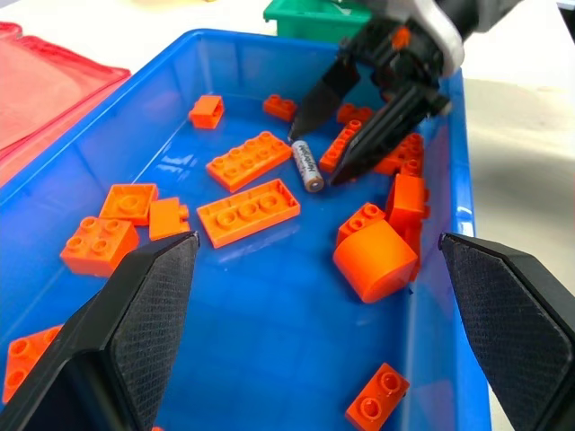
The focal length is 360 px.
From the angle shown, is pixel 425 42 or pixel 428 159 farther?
pixel 428 159

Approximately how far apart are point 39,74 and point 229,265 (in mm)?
307

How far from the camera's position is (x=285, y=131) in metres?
0.31

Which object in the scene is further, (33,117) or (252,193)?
(33,117)

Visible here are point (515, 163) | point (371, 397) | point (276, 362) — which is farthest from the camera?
point (515, 163)

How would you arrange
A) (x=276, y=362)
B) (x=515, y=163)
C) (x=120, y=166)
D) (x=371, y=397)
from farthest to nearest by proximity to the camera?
(x=515, y=163) > (x=120, y=166) > (x=276, y=362) > (x=371, y=397)

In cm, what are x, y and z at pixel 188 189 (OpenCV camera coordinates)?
(-7.1, -2.0, 25.9)

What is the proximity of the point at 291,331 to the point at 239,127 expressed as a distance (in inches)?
7.45

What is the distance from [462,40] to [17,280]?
0.29m

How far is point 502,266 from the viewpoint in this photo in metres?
0.07

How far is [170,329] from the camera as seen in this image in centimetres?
7.9

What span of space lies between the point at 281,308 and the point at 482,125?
0.27 metres

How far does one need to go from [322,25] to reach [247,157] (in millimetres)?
140

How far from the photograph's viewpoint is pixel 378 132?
21.2cm

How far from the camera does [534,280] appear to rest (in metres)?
0.07

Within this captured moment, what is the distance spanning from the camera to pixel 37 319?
0.633ft

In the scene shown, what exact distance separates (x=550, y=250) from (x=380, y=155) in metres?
0.13

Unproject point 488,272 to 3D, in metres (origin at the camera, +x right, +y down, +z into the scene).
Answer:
(0.045, 0.012, 0.079)

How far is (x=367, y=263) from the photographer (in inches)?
7.35

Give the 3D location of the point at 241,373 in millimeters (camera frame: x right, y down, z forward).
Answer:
(-22, 78, 176)

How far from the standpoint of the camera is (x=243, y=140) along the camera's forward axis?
0.980ft

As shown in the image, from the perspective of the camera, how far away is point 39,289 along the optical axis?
201mm
